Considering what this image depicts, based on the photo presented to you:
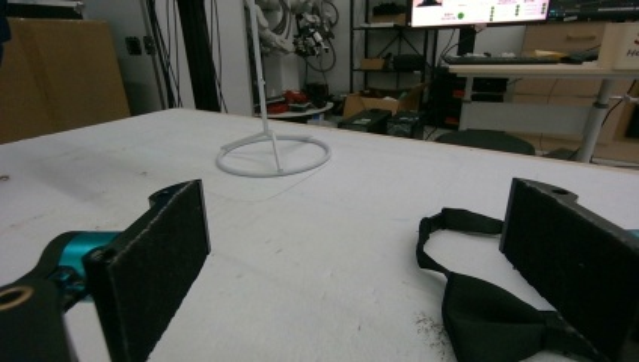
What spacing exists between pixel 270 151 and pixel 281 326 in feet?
0.918

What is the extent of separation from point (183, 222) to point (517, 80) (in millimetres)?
2585

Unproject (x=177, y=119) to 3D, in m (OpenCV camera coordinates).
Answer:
(-0.263, -0.114, 0.605)

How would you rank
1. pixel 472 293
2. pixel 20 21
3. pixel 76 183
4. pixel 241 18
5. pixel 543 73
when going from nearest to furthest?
pixel 472 293, pixel 76 183, pixel 543 73, pixel 20 21, pixel 241 18

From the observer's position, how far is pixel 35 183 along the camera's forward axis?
0.349m

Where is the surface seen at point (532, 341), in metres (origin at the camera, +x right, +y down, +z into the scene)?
(0.092, 0.069, 0.139)

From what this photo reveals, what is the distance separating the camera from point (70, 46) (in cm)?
168.4

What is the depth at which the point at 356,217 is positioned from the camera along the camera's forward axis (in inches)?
10.30

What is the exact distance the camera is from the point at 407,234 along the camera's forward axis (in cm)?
23.7

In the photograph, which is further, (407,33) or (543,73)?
(407,33)

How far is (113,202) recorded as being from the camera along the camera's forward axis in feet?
0.987

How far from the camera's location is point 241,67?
8.511 feet

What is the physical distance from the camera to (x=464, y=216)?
23.5 cm

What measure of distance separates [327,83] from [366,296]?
3575 millimetres

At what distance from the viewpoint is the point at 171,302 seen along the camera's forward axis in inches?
2.97

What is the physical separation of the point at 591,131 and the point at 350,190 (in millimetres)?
1750

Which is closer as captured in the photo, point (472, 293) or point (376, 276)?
point (472, 293)
